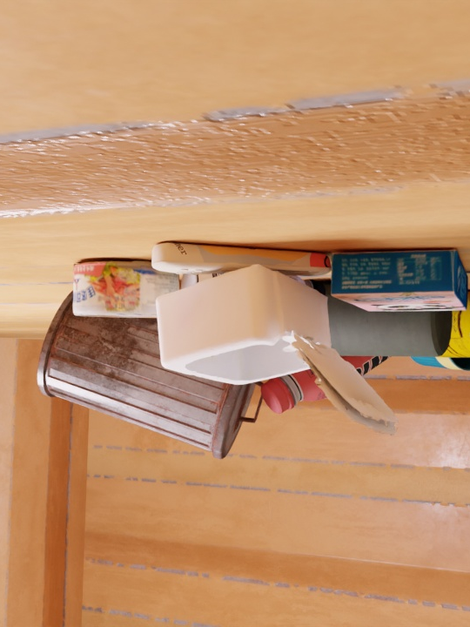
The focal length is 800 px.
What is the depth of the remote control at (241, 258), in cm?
56.1
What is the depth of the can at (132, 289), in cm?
65.8
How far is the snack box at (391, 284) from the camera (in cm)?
61.4
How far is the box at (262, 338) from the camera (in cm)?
56.2
